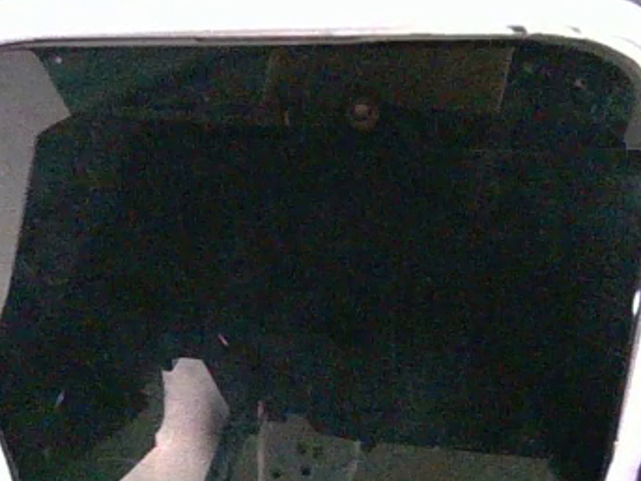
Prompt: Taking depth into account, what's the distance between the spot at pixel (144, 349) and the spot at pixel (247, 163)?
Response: 1.0 inches

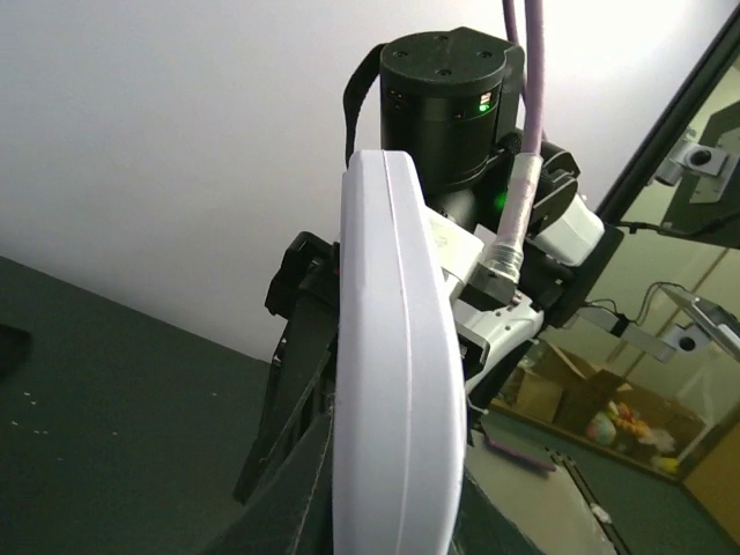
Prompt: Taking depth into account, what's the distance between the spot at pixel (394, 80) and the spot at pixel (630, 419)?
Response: 137.1 inches

